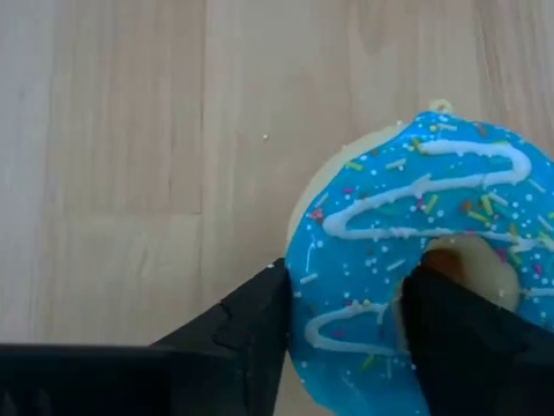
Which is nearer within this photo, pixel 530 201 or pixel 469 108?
pixel 530 201

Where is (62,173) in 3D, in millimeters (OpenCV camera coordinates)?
(-64, -10, 116)

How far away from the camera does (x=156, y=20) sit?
0.410 ft

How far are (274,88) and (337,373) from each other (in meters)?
0.089

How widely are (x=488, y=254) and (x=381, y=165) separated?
31 mm

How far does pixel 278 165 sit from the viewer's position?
12.1cm

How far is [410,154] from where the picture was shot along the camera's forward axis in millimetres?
77

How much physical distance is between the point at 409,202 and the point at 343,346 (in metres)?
0.035

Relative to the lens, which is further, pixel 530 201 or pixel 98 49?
pixel 98 49

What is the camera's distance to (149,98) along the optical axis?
12.1cm

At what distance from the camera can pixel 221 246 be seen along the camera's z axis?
116 mm

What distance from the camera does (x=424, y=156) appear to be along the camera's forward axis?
77mm

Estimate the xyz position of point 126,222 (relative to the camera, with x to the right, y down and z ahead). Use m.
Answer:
(-0.045, 0.004, 0.115)

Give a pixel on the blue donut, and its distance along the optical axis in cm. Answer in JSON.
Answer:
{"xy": [450, 244], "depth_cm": 8.3}

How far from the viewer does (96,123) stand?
11.9 centimetres

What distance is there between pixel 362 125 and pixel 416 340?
7.1 centimetres

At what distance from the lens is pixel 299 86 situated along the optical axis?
0.125 m
